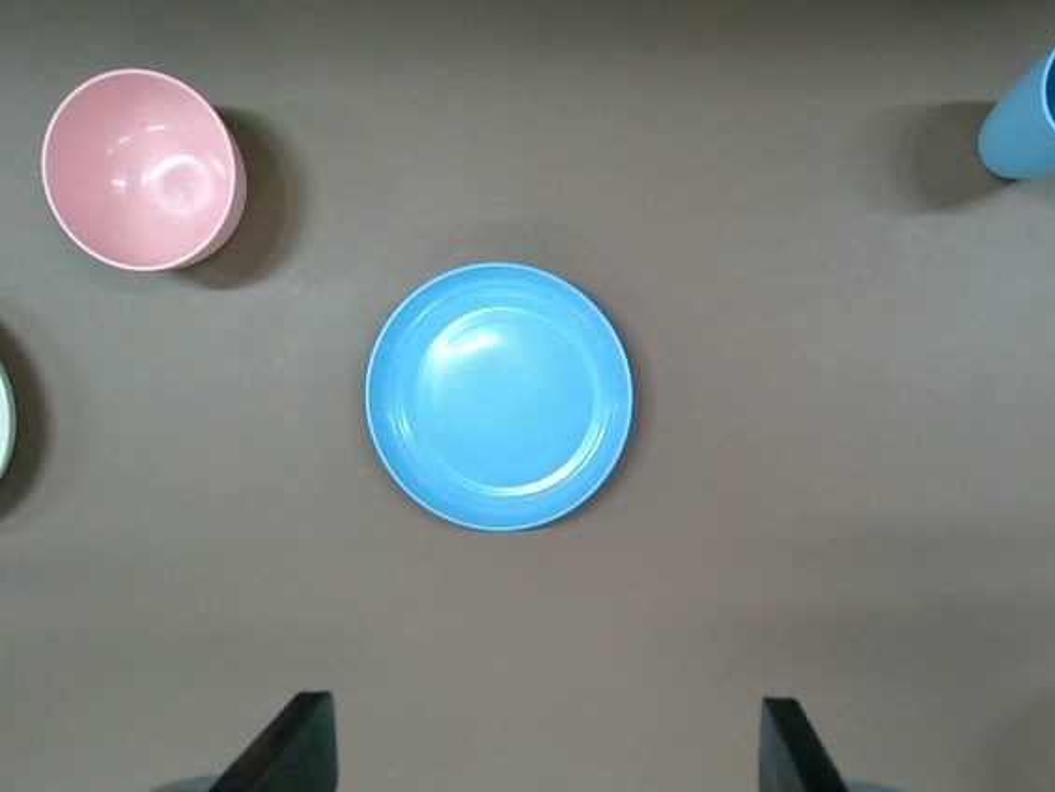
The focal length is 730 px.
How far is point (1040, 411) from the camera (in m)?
0.55
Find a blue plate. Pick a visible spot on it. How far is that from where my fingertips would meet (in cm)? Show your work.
Where the fingertips would meet: at (554, 714), depth ≈ 16.4 cm
Blue plate: at (499, 393), depth ≈ 55.1 cm
Forward = object depth - fingertip depth = 55.1 - 16.4 = 38.7 cm
Right of the fingertips ≈ -6.7 cm
Down from the fingertips ≈ -10.4 cm
Distance = sqrt(forward^2 + right^2 + down^2) = sqrt(38.7^2 + (-6.7)^2 + (-10.4)^2) = 40.6 cm
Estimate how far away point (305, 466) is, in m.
0.57
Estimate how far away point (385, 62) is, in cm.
53.8
